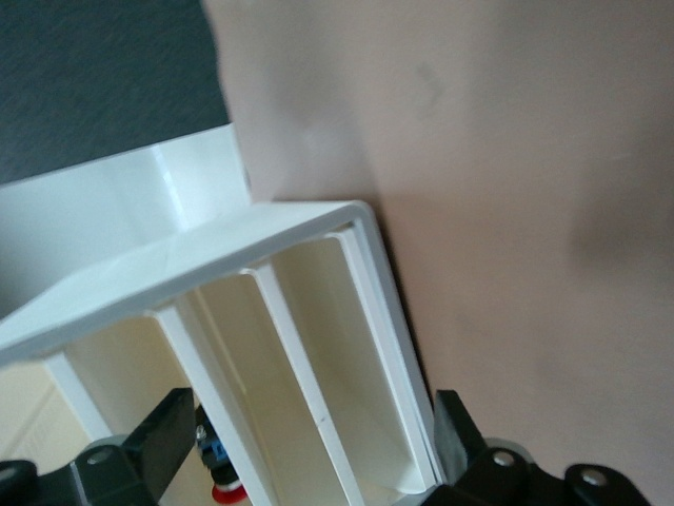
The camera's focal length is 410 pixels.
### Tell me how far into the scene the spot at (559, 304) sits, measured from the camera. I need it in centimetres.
17.6

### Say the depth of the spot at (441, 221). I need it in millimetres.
235

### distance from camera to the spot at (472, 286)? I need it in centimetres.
23.1

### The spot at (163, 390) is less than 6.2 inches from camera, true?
no

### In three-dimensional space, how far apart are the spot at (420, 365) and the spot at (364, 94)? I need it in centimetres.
21.5

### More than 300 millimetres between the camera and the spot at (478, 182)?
no

